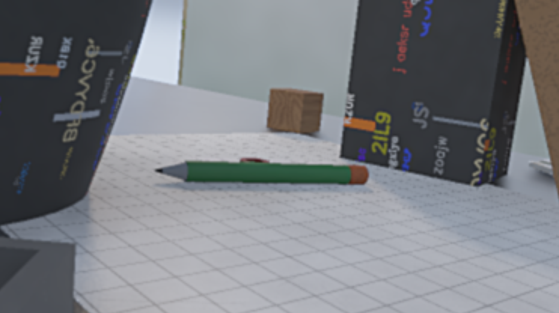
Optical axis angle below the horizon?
Approx. 10 degrees.
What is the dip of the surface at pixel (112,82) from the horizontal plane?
Approx. 76 degrees.
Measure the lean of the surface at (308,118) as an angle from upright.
Approx. 1 degree.
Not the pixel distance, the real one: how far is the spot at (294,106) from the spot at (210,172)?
Approx. 9 in.
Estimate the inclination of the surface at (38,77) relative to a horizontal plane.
Approx. 77 degrees.
